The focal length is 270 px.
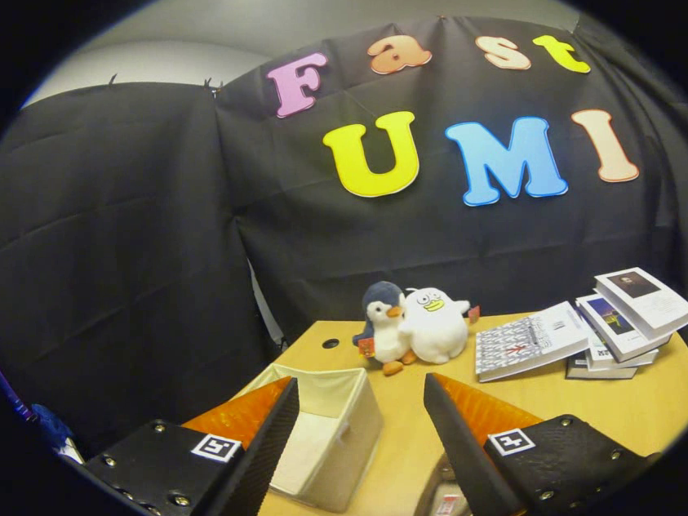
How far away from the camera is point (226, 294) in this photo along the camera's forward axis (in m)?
0.979

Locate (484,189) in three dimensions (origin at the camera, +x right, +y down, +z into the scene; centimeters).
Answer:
(41.7, -24.6, 70.4)

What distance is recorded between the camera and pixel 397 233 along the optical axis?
85.6cm

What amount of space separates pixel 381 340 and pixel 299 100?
978 millimetres

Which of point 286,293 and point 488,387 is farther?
point 286,293

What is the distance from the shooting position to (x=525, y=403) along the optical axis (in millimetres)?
327

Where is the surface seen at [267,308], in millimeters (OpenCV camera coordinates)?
(-355, 260, 1175)

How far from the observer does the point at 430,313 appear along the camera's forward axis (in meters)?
0.547

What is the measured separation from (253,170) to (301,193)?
10.14 inches

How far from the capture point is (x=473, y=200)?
727 mm

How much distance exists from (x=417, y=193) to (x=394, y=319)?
0.467 meters

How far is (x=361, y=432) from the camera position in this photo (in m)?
0.312

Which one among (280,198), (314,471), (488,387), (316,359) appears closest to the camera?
(314,471)

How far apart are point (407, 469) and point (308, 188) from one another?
3.151 ft

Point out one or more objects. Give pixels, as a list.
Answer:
- table (629, 411)
- shoe (441, 505)
- cream storage box (327, 436)

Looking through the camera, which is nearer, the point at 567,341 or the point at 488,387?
the point at 567,341

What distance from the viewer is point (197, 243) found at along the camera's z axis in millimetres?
900

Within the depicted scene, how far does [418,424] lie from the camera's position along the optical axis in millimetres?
378
